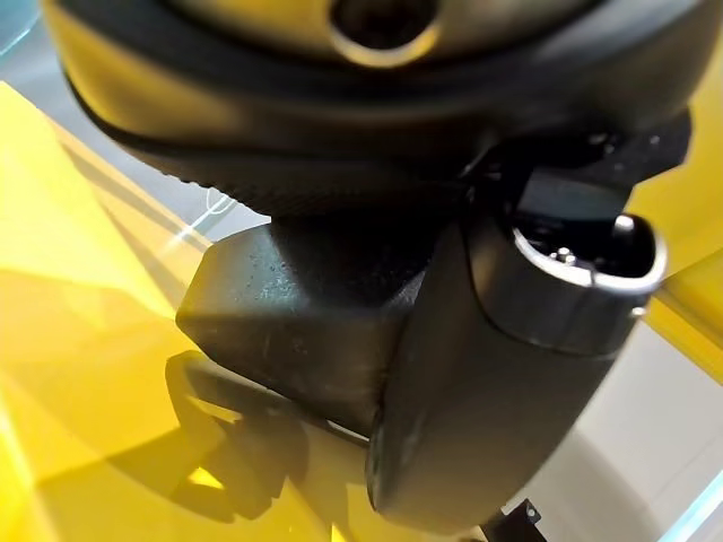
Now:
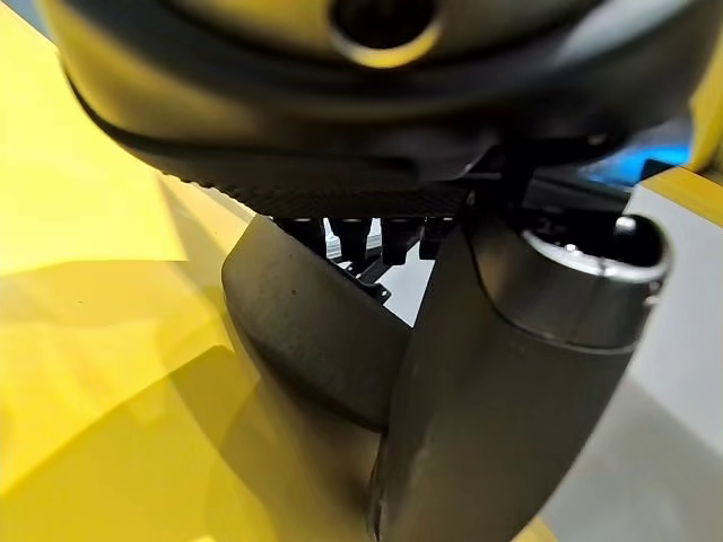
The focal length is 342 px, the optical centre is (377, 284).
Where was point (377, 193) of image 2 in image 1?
on the gripper
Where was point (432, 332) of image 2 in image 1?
on the gripper
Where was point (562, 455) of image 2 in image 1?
on the gripper
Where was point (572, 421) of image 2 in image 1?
on the gripper
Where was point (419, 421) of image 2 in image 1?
on the gripper
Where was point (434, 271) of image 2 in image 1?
on the gripper
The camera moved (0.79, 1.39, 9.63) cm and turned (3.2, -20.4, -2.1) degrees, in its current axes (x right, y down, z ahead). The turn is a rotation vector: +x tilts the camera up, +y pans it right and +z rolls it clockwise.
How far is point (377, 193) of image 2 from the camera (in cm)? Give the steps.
In image 1: it moves with the camera, so can't triangulate
Depth ≈ 6.7 cm
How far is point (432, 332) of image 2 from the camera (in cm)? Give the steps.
In image 1: it moves with the camera, so can't triangulate
Depth ≈ 6.9 cm
